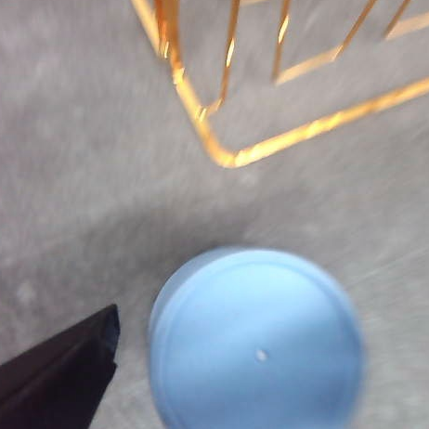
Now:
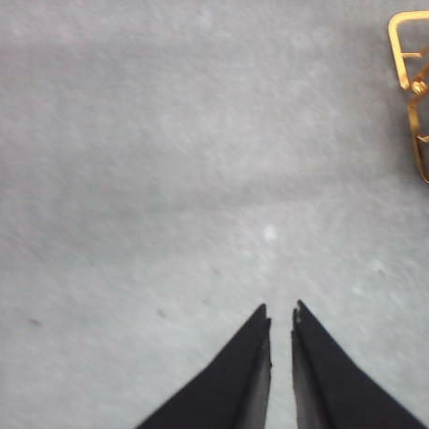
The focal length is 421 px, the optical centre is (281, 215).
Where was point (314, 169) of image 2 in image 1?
[69, 189]
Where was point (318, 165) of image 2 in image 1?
[74, 182]
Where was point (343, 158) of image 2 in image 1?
[106, 164]
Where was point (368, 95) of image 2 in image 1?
[121, 75]
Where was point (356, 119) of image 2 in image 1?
[112, 110]
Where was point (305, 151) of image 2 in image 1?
[51, 169]
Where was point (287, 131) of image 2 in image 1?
[18, 150]
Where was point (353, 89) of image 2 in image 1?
[99, 73]
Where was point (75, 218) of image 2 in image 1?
out of view
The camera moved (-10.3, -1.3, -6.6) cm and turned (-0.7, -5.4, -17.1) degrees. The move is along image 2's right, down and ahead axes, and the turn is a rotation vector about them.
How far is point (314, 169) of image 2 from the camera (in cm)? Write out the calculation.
Match in image 1: (69, 189)
Lens distortion: small
Corrected for the turn = (69, 189) rotated by (0.7, 5.4, 17.1) degrees = (133, 132)
Parallax in x = 133 - 314 = -181 px
Pixels from centre = 133 - 281 = -148 px
Depth = (focal length · move right - pixels from centre · move ahead) / parallax = (421 · (-10.3) - (-148) · (-6.6)) / (-181) = (-4336.3 - 976.8) / (-181) = -5313.1 / (-181) = 29.4 cm
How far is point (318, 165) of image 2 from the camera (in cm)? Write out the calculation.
Match in image 1: (74, 182)
Lens distortion: small
Corrected for the turn = (74, 182) rotated by (0.7, 5.4, 17.1) degrees = (139, 127)
Parallax in x = 139 - 318 = -179 px
Pixels from centre = 139 - 281 = -142 px
Depth = (focal length · move right - pixels from centre · move ahead) / parallax = (421 · (-10.3) - (-142) · (-6.6)) / (-179) = (-4336.3 - 937.2) / (-179) = -5273.5 / (-179) = 29.5 cm
